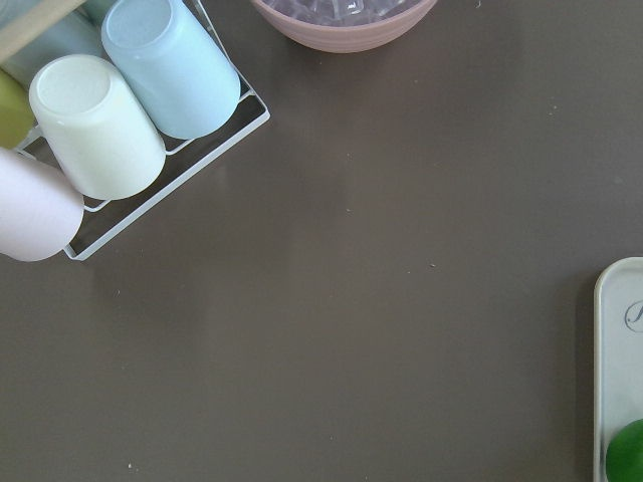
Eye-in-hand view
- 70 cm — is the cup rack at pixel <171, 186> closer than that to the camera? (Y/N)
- Y.
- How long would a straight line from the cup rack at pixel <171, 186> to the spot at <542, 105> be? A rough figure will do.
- 35 cm.
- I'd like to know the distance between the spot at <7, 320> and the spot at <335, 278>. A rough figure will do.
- 31 cm.
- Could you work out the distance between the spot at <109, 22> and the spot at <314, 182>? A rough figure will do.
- 21 cm.
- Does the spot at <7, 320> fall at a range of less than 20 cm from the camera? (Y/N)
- N.
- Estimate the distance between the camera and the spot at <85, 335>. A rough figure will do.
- 42 cm.
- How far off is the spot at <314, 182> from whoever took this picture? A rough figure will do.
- 43 cm.
